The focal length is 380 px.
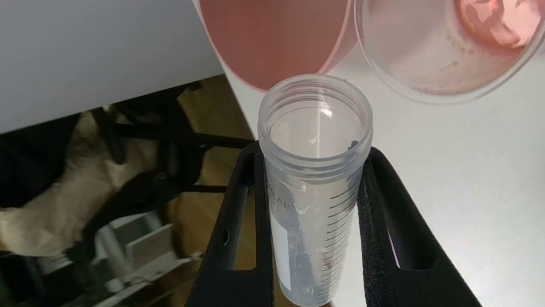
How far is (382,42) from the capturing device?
0.971 ft

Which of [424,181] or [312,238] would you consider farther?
[424,181]

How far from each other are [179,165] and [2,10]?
892mm

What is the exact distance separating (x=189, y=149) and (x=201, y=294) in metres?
1.20

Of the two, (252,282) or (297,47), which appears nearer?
(252,282)

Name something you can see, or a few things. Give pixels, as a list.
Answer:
- clear graduated test tube (313, 205)

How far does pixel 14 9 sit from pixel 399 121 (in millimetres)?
382

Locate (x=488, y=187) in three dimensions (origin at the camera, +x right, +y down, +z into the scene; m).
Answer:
(0.157, 0.025, 0.268)

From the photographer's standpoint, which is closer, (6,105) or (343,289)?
(343,289)

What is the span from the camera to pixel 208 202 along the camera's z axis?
224.0cm

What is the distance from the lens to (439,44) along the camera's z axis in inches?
10.28

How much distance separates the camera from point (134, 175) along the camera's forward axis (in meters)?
1.14

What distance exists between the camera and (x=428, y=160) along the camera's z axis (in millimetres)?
297

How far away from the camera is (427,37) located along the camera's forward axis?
267 mm

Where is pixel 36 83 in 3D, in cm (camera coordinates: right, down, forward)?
(-33.8, -9.9, 54.6)

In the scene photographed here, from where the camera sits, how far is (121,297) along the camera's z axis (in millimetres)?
2676

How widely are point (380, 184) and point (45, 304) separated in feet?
10.51

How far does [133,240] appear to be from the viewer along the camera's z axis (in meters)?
2.69
